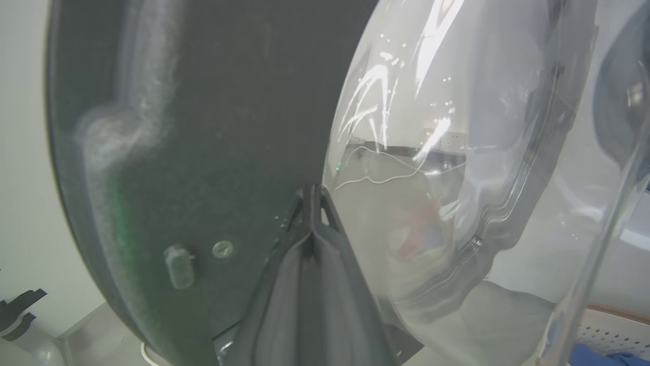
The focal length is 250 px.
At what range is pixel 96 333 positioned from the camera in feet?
1.480

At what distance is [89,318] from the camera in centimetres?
45.0
